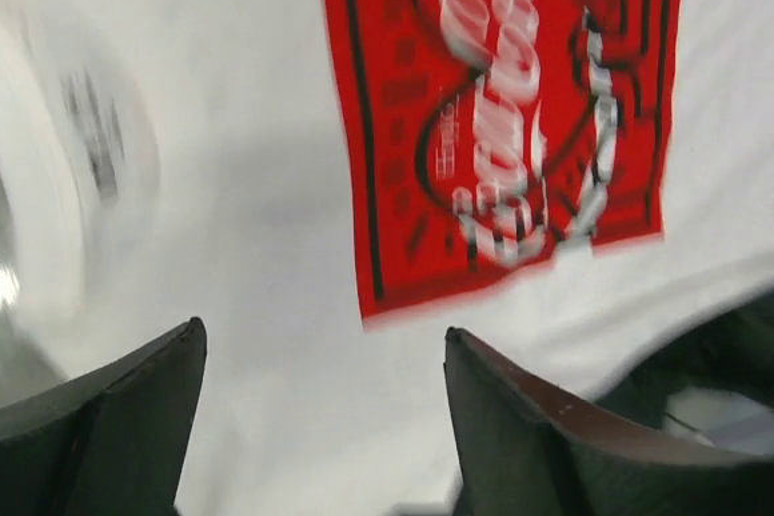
Input: What's the forward offset of the white t-shirt at pixel 550,198 from the fingertips along the tool axis?
Output: About 18.0 cm, forward only.
Input: How far am I from the white cloth at pixel 322,442, measured at the fingertips?
Output: 20.0 cm away.
Input: Looking at the image, is the white t-shirt at pixel 550,198 situated on the gripper's left or right?
Output: Right.
